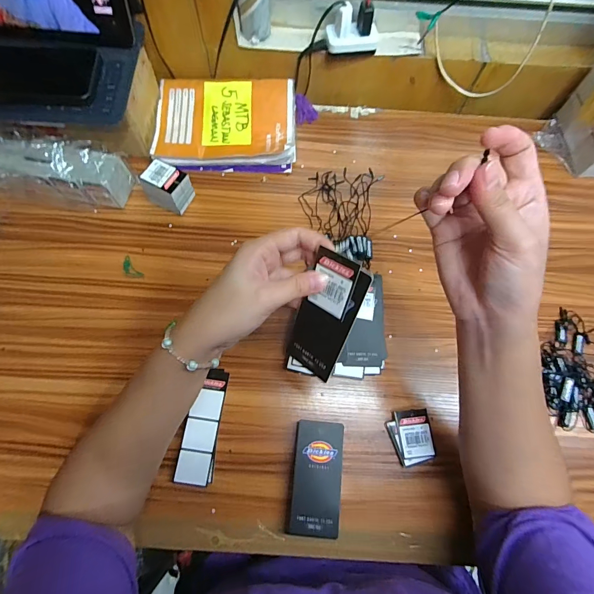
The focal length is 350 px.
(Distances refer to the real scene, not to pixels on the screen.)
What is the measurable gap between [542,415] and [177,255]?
0.430m

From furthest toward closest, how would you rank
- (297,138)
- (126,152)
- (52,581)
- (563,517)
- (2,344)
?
(297,138)
(126,152)
(2,344)
(563,517)
(52,581)

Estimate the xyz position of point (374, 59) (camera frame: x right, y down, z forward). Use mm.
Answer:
(115, -351, 517)

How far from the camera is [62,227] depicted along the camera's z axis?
0.481 m

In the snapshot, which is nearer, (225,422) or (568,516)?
(568,516)

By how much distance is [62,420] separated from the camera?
0.406 metres

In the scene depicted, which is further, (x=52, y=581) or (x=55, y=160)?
(x=55, y=160)

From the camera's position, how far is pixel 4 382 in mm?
410

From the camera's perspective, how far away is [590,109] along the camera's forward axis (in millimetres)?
497

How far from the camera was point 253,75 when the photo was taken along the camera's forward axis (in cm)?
55.6

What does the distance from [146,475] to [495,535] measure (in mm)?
305

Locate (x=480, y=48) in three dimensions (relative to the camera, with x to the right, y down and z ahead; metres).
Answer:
(0.270, -0.365, 0.516)

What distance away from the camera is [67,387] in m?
0.415

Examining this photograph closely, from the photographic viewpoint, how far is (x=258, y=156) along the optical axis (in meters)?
0.506

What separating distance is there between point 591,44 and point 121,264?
73.0cm

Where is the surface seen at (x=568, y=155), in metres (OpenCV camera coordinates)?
(0.416, -0.216, 0.537)

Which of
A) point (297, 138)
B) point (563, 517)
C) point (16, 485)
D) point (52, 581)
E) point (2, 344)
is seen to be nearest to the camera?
point (52, 581)

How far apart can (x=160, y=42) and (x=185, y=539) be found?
24.74 inches

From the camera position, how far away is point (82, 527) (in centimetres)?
27.7

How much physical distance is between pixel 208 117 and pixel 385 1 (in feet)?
0.962

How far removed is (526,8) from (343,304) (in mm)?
540

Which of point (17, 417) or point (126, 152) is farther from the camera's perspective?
point (126, 152)

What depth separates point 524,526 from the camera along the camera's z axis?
0.283 m
